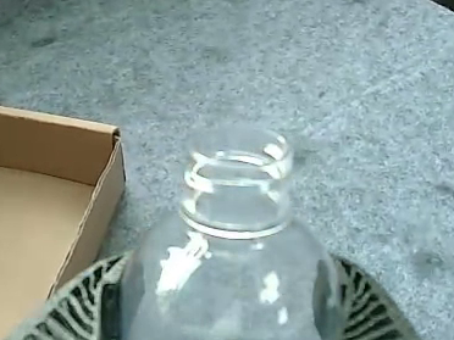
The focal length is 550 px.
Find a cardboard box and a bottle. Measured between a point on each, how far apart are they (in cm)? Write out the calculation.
Cardboard box: at (10, 211), depth ~ 29.2 cm
Bottle: at (230, 290), depth ~ 10.7 cm
Gap across the image ~ 11.1 cm
Depth gap = 29.2 - 10.7 = 18.5 cm
Straight-line distance = sqrt(gap across the image**2 + depth gap**2) = sqrt(11.1**2 + 18.5**2) = 21.6 cm
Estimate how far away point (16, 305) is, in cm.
25.6
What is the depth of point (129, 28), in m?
0.403
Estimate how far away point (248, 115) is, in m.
0.346
